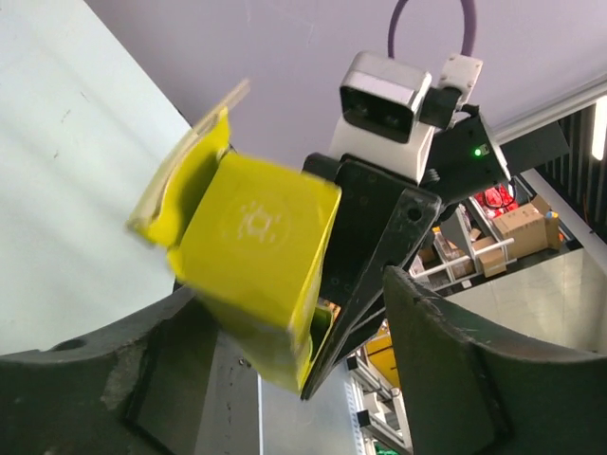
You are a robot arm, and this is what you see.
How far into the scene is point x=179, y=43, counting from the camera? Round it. about 59 cm
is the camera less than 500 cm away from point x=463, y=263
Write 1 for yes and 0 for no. 1
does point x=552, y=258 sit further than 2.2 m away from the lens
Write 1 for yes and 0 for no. 1
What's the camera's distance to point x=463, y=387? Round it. about 8 cm
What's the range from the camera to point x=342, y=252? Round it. about 22 cm
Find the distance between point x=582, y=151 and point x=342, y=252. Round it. about 399 cm
